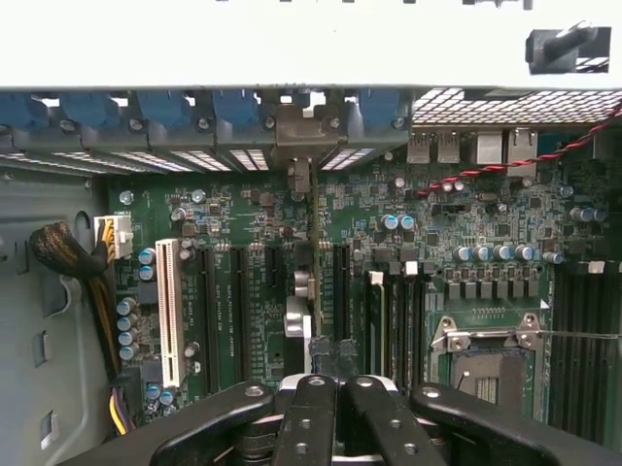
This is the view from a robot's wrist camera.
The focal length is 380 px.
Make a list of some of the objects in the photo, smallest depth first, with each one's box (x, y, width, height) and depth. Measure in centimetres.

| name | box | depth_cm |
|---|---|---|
| white PCI slot | [156, 239, 30, 148] | 21.7 |
| blue capacitor | [139, 266, 16, 16] | 22.1 |
| blue capacitor | [138, 248, 18, 17] | 22.1 |
| blue capacitor | [117, 297, 20, 19] | 22.3 |
| blue capacitor | [117, 314, 20, 18] | 22.4 |
| black memory slot | [198, 248, 22, 146] | 22.4 |
| black memory slot | [230, 247, 21, 136] | 22.8 |
| blue capacitor | [146, 383, 15, 18] | 22.8 |
| blue capacitor | [159, 390, 16, 16] | 22.9 |
| black memory slot | [264, 246, 21, 42] | 22.9 |
| black memory slot | [332, 245, 19, 97] | 23.0 |
| blue capacitor | [381, 215, 18, 15] | 23.1 |
| blue capacitor | [397, 215, 18, 15] | 23.1 |
| green computer motherboard | [109, 149, 513, 294] | 23.6 |
| black memory slot | [381, 278, 16, 102] | 23.8 |
| black memory slot | [410, 276, 17, 111] | 24.2 |
| blue capacitor | [594, 209, 13, 13] | 24.3 |
| black memory slot | [549, 266, 23, 163] | 24.5 |
| black memory slot | [579, 275, 25, 165] | 25.1 |
| black memory slot | [565, 263, 22, 172] | 25.2 |

